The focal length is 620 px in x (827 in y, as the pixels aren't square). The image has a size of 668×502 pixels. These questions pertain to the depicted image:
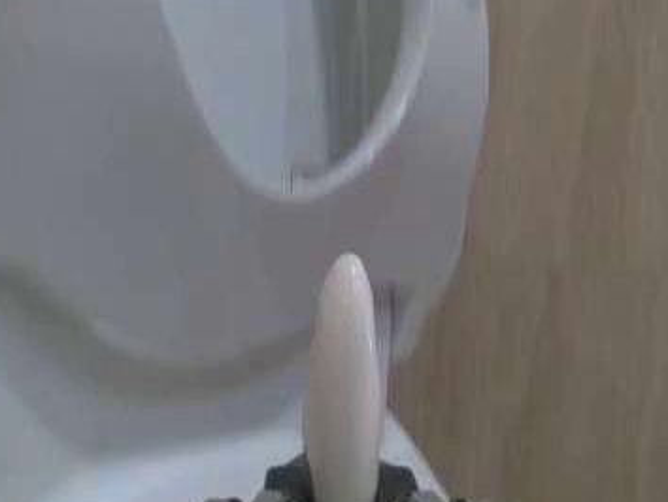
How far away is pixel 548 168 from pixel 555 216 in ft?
0.142

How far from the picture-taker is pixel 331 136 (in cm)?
41.6

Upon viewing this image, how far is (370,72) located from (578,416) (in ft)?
1.448

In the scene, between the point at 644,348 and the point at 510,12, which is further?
the point at 510,12

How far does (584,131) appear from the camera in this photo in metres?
0.704

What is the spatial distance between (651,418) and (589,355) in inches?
3.07

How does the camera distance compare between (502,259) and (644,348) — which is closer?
(644,348)

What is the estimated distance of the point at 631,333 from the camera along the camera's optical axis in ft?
2.167

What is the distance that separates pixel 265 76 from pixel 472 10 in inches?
5.33

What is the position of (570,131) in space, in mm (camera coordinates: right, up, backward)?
(270, 102, -712)

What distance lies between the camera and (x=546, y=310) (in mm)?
717

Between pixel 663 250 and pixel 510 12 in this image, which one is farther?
pixel 510 12

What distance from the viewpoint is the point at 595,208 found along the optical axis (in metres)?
0.692

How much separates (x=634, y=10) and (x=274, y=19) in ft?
1.534

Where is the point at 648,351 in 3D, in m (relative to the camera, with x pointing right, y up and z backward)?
(0.331, -0.081, -0.650)

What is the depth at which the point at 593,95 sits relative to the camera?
69.9 cm

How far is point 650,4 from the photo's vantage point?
2.198 ft

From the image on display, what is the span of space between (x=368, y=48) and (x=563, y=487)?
480 millimetres

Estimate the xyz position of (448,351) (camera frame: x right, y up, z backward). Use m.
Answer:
(0.145, -0.098, -0.785)

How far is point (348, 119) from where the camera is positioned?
41.3 cm

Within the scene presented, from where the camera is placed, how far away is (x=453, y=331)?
0.784 metres
